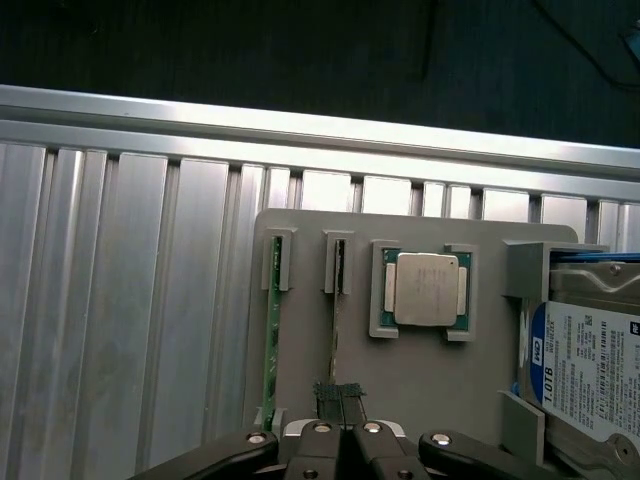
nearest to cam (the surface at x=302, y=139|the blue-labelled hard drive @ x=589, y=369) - The blue-labelled hard drive @ x=589, y=369.
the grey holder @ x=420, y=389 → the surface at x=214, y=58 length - 1.10 m.
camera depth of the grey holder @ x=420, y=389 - 0.24 m.
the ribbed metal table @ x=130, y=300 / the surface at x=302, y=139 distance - 0.15 m.
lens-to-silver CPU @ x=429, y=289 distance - 0.23 m.
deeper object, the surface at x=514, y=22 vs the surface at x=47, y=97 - The surface at x=514, y=22.
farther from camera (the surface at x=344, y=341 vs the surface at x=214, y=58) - The surface at x=214, y=58.
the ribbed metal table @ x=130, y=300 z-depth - 0.25 m.
